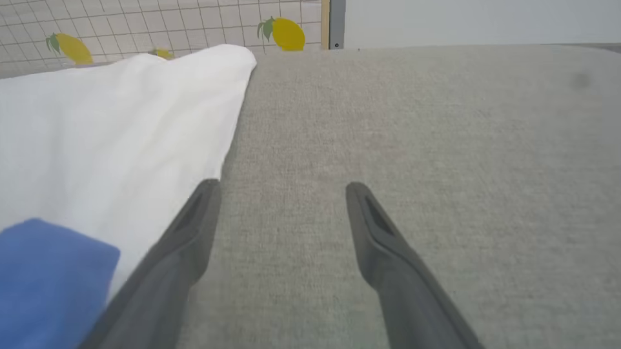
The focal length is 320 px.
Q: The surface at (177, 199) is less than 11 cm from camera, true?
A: no
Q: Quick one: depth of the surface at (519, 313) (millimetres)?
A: I'd say 127 mm.
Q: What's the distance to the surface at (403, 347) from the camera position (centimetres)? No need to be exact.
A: Somewhere near 7 cm.
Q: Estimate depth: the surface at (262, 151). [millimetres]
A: Depth: 189 mm.
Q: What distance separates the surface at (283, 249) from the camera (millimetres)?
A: It's roughly 141 mm from the lens.
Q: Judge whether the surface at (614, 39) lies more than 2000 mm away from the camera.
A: no
